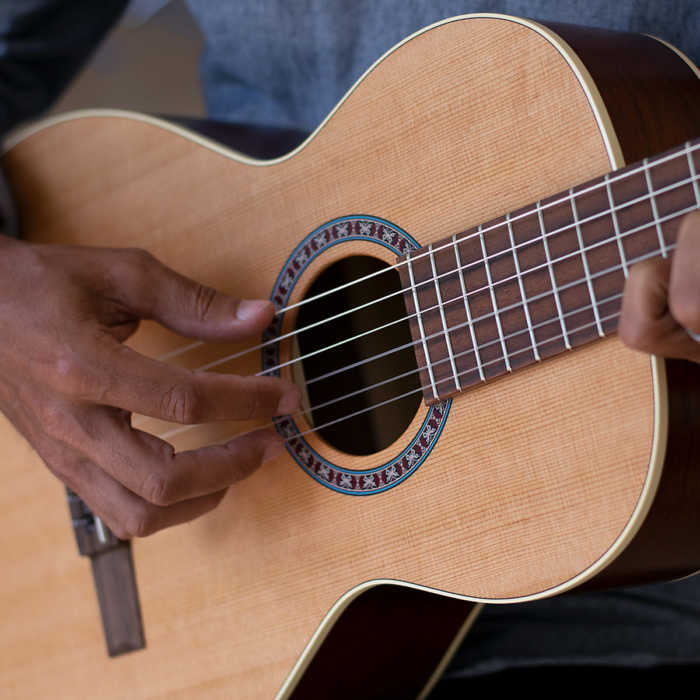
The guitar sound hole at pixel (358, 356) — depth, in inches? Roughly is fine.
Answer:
17 inches
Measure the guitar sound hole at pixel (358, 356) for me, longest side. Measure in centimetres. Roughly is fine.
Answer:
8 centimetres
